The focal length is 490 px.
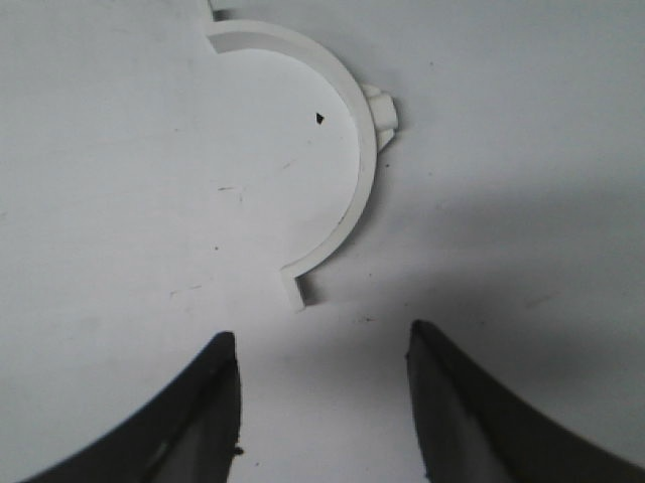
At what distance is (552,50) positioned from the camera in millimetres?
252

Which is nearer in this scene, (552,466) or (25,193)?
(552,466)

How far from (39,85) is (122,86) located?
0.04 metres

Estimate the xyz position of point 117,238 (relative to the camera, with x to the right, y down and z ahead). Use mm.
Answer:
(-100, 5, 247)

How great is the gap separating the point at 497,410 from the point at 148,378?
0.21 m

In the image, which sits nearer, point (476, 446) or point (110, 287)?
point (476, 446)

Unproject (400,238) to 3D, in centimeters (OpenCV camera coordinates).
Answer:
(4.1, 0.5, 24.9)

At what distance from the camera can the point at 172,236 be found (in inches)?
9.73

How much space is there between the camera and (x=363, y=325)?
248 mm

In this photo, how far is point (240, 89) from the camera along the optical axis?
24.9cm

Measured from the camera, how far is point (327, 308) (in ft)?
0.81

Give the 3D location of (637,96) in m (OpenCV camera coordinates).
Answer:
(0.160, -0.067, 0.252)

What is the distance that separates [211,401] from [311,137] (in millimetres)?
181

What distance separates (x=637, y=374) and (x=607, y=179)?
99mm

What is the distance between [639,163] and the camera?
0.25 metres

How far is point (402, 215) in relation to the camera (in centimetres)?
24.9

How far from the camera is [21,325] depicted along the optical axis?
0.24m

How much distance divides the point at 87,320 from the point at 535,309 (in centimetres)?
22.2

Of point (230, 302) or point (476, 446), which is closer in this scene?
point (476, 446)

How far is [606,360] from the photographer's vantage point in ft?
0.82

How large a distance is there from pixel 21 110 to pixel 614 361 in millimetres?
319
